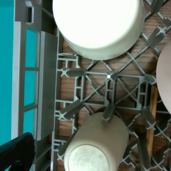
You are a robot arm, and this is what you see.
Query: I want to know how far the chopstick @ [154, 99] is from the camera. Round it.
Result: 23 centimeters
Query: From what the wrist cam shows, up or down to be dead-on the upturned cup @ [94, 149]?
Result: down
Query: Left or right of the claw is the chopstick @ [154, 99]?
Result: right
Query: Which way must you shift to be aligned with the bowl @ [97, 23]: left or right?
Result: left
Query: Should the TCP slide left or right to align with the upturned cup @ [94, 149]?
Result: left
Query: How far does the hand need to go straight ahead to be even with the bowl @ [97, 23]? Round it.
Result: 11 centimeters
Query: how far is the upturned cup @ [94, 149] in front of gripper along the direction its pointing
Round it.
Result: 4 centimeters
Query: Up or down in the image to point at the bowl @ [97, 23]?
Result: up
